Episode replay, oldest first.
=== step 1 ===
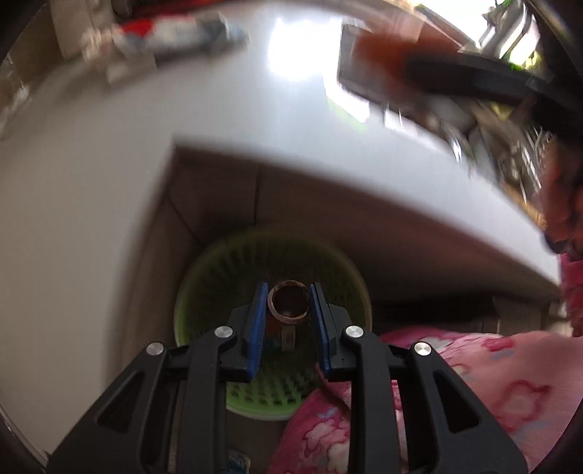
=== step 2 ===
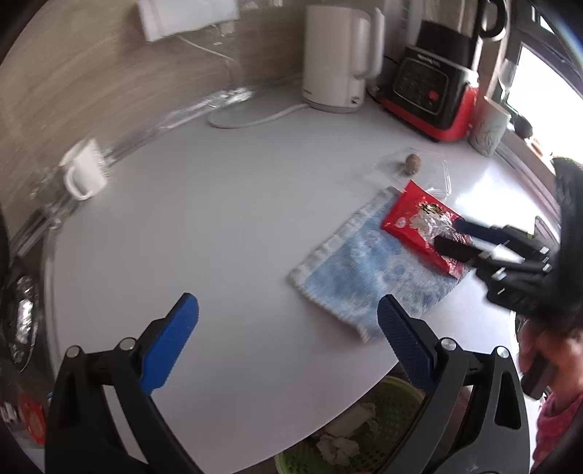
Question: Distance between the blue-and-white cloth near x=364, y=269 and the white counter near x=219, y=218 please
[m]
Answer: 0.181

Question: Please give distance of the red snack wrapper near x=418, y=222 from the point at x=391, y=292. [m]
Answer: 0.095

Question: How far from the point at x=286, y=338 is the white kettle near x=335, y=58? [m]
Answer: 0.471

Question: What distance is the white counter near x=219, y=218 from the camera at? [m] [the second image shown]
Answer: 0.269

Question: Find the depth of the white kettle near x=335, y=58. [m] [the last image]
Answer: 0.325

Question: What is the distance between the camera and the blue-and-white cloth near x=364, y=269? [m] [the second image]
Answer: 0.227

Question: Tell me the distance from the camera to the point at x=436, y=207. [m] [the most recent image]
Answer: 0.244

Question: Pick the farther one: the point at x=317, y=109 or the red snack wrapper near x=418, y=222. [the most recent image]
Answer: point at x=317, y=109

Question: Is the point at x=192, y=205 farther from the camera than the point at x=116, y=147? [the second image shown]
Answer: Nope

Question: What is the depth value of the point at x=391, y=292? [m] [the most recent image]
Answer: 0.211

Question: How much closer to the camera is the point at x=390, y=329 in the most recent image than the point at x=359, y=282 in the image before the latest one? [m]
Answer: 0.207

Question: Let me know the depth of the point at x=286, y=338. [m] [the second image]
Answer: 0.191

